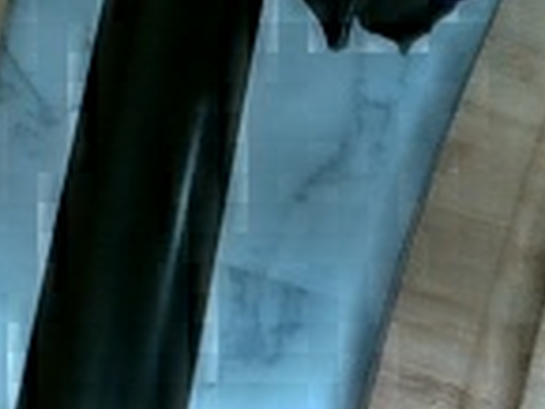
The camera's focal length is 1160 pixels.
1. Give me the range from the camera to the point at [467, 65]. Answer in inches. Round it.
Roughly 9 inches from the viewpoint.
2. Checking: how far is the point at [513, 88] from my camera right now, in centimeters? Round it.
22 centimeters from the camera.
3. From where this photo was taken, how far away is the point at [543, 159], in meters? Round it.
The camera is 0.21 meters from the point at [543, 159].
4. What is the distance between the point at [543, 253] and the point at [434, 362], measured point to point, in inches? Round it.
Looks like 1 inch.
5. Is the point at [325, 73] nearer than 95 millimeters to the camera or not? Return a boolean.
False
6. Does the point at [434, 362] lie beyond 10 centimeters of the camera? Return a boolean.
True
